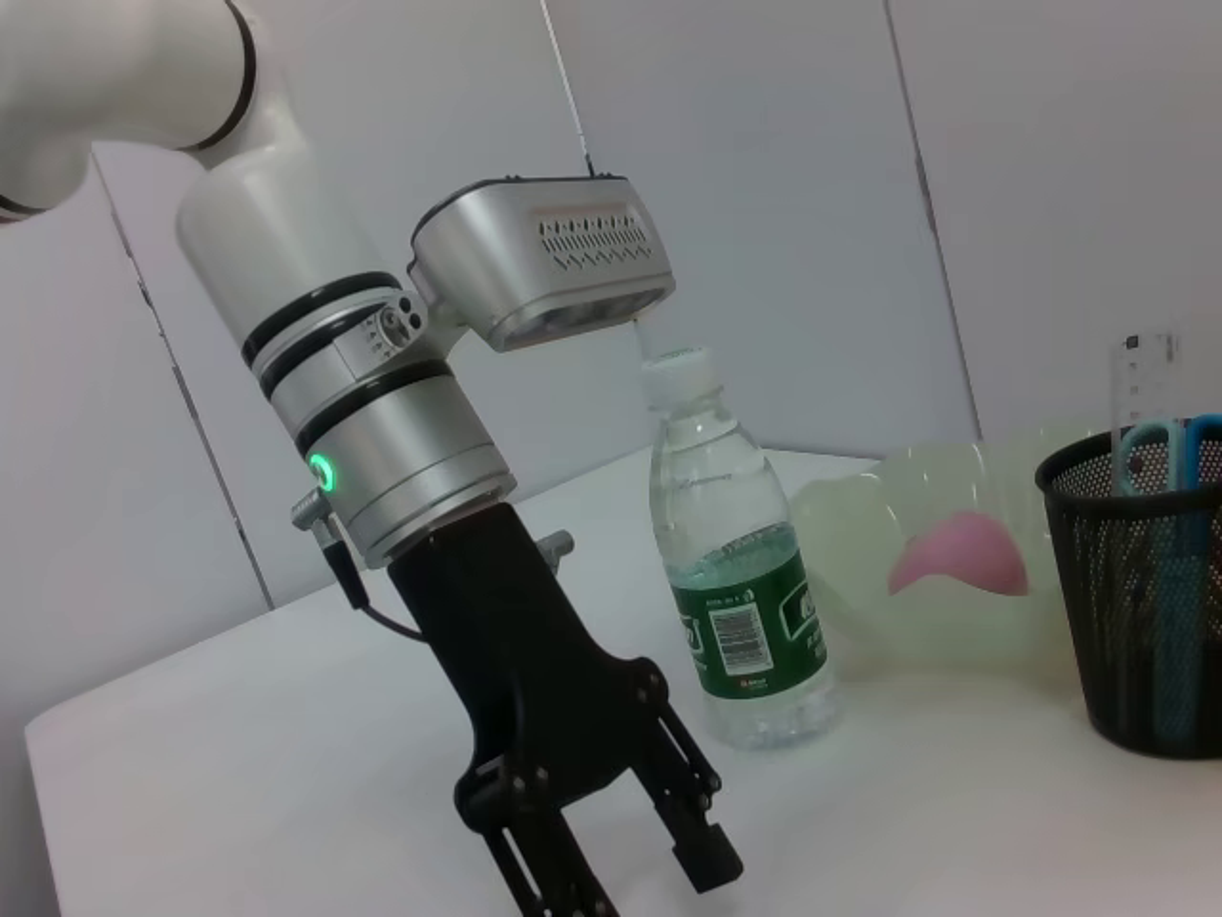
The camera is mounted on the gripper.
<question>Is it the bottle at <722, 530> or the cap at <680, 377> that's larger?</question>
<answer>the bottle</answer>
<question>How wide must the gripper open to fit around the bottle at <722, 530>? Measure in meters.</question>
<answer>0.058 m</answer>
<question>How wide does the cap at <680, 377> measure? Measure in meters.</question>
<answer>0.021 m</answer>
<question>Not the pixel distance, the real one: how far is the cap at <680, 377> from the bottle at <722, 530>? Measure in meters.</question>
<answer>0.067 m</answer>
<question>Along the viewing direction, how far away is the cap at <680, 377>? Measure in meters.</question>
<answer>0.477 m</answer>
